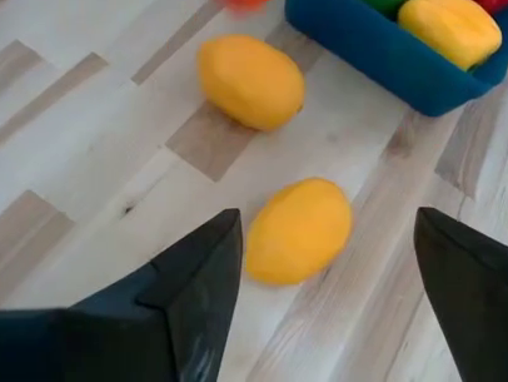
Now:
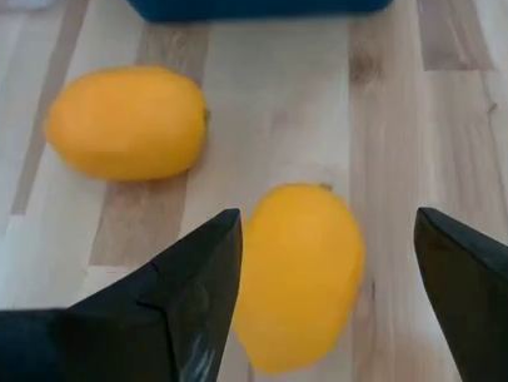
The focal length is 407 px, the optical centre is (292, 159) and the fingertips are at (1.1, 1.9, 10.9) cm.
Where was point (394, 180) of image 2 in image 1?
[375, 224]
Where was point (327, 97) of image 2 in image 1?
[368, 145]
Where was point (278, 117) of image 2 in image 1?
[331, 137]
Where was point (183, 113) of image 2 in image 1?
[290, 98]
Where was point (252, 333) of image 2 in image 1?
[257, 242]
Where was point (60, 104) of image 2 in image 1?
[223, 40]
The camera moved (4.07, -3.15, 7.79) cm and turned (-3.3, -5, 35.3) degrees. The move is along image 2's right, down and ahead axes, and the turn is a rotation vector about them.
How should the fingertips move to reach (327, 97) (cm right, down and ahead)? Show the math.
Match in image 1: (368, 145)
Lens distortion: small
With the camera's turn undone = (368, 145) rotated by (3.3, 5, -35.3) degrees = (374, 69)
Parallax in x = 374 - 327 = 47 px
Pixels from centre = 374 - 292 = 82 px
Depth = (focal length * move right - pixels from centre * move ahead) / parallax = (407 * 4.07 - 82 * 7.79) / 47 = (1656.49 - 638.78) / 47 = 1017.71 / 47 = 21.7 cm
Right of the camera = (x - centre x) * depth / focal length = (327 - 292) * 21.7 / 407 = 1.9 cm
Down from the camera = (y - centre y) * depth / focal length = (97 - 159) * 21.7 / 407 = -3.3 cm
From the fingertips = (right, down, depth) - fingertips = (1.9, -3.3, 21.7) - (1.1, 1.9, 10.9) = (0.8, -5.2, 10.8) cm
Would the fingertips close on that exact spot? no
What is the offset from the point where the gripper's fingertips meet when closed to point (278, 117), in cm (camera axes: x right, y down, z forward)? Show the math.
Match in image 1: (331, 137)
Lens distortion: small
With the camera's turn undone = (331, 137) rotated by (3.3, 5, -35.3) degrees = (338, 85)
Parallax in x = 338 - 278 = 60 px
Pixels from centre = 338 - 292 = 46 px
Depth = (focal length * move right - pixels from centre * move ahead) / parallax = (407 * 4.07 - 46 * 7.79) / 60 = (1656.49 - 358.34) / 60 = 1298.15 / 60 = 21.6 cm
Right of the camera = (x - centre x) * depth / focal length = (278 - 292) * 21.6 / 407 = -0.7 cm
Down from the camera = (y - centre y) * depth / focal length = (117 - 159) * 21.6 / 407 = -2.2 cm
From the fingertips = (right, down, depth) - fingertips = (-0.7, -2.2, 21.6) - (1.1, 1.9, 10.9) = (-1.8, -4.1, 10.7) cm
Would the fingertips close on that exact spot? no
